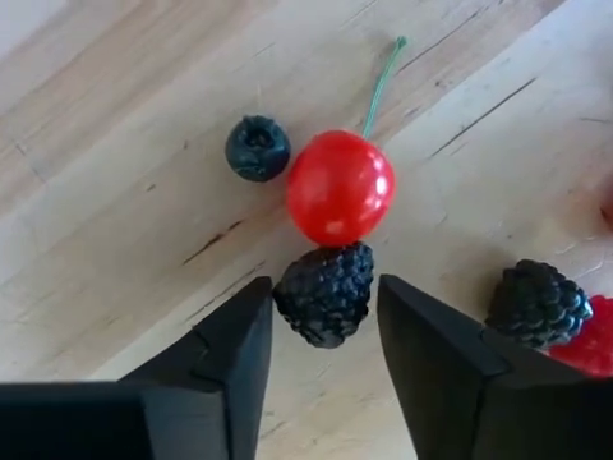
- Who is nearer to the camera, the surface at [562, 221] or the bumpy dark toy blackberry located at [325, 294]?
= bumpy dark toy blackberry located at [325, 294]
- Who is nearer to the camera, the surface at [90, 268] or the surface at [431, 418]?
= surface at [431, 418]
- Who is nearer to the camera, the surface at [373, 198] or the surface at [560, 222]?
= surface at [373, 198]
- Estimate, in the real 3D scene, the distance from the bumpy dark toy blackberry located at [325, 294] to the surface at [30, 344]. I need it in m. Digits only.
= 0.075
- Find the distance between the surface at [537, 307] and the camera. I need it in m. Digits only.
= 0.107
- Compute the depth of the surface at [30, 344] in camera coordinates. I need it in m. Digits only.
= 0.102
- How far is the surface at [560, 222] from the surface at [431, 418] (m)? Digits only.
= 0.079
